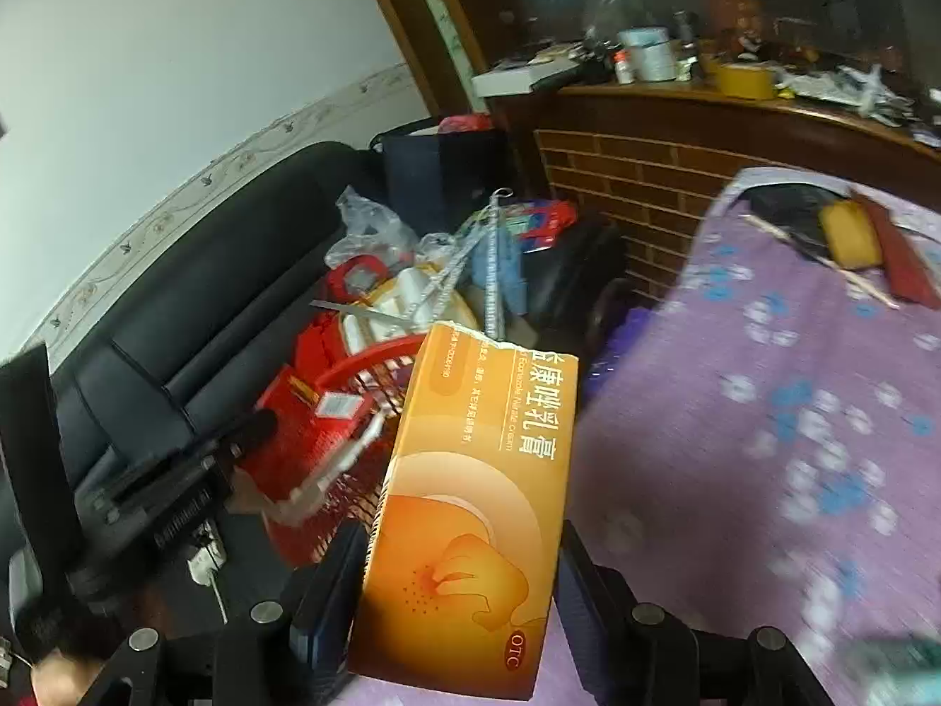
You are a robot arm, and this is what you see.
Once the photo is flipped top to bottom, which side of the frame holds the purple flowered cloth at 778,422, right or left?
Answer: Right
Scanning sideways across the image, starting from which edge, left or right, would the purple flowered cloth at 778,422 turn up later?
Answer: Left
